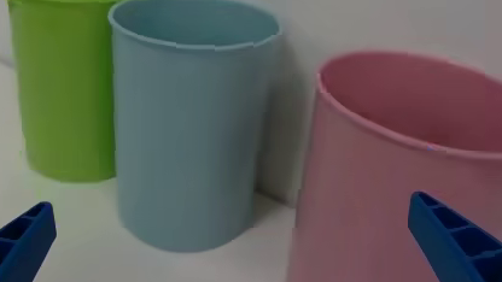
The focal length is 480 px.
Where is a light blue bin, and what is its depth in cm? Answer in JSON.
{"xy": [191, 95], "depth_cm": 40.7}
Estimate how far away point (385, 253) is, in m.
0.317
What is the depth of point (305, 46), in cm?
48.3
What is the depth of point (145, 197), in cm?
46.8
